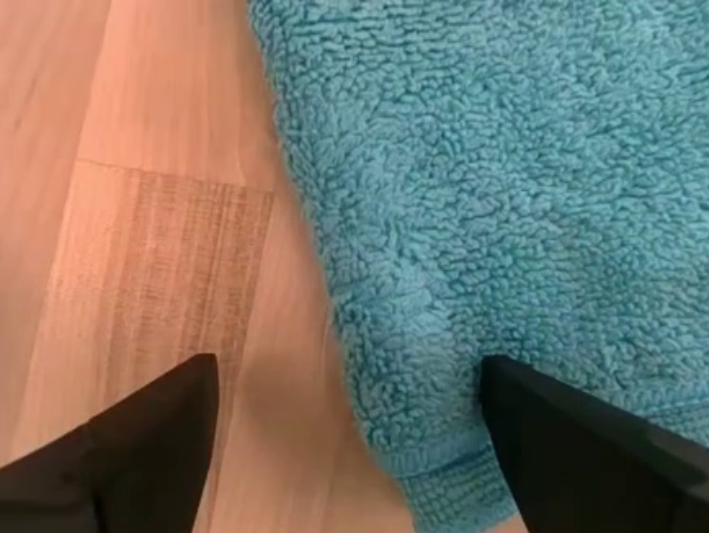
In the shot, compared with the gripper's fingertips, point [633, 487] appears lower.
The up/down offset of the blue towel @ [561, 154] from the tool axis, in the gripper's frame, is 0.044 m up.
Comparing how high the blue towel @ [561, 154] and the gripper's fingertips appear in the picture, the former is higher.
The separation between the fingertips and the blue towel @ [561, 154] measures 0.065 m.
